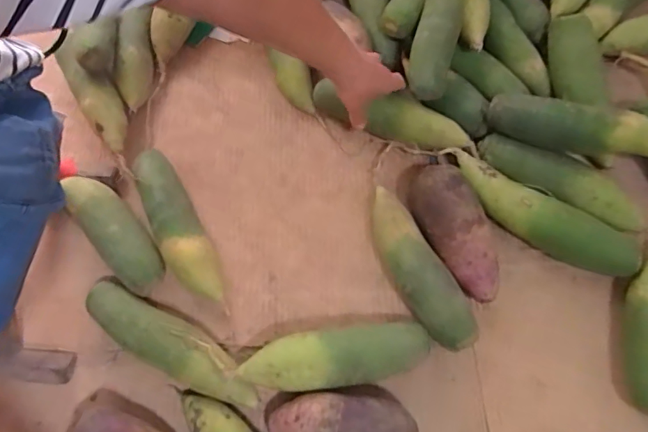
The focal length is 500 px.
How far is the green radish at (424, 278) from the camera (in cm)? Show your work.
Endpoints: (373, 197), (473, 343)
Physical size: about 20.2 cm
Size in the image = sqrt((473 - 373)^2 + (343 - 197)^2) = 177 px
Depth = focal length * physical size / size in the image = 500 * 20.2 / 177 = 57.1 cm
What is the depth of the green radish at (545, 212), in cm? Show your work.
Endpoints: (461, 173), (641, 263)
Physical size: about 23.8 cm
Size in the image = sqrt((641 - 461)^2 + (263 - 173)^2) = 201 px
Depth = focal length * physical size / size in the image = 500 * 23.8 / 201 = 59.2 cm
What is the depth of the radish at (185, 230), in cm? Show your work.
Endpoints: (145, 149), (226, 311)
Physical size: about 22.3 cm
Size in the image = sqrt((226 - 145)^2 + (311 - 149)^2) = 181 px
Depth = focal length * physical size / size in the image = 500 * 22.3 / 181 = 61.6 cm
